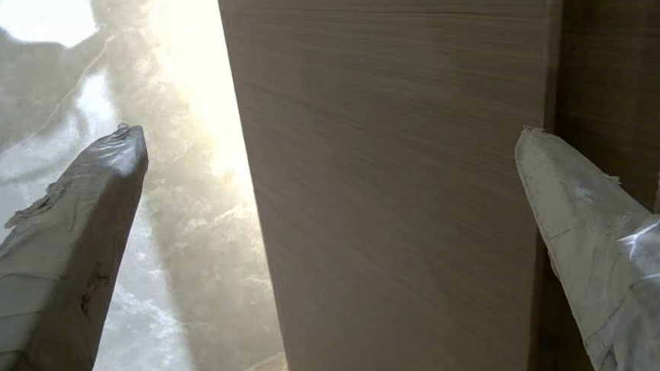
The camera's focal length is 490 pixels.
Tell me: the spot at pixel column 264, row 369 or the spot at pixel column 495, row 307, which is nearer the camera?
It looks like the spot at pixel column 495, row 307 is nearer.
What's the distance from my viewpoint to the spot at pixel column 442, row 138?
Somewhere near 178 millimeters.
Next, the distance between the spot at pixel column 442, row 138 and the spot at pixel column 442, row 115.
About 9 millimeters apart.
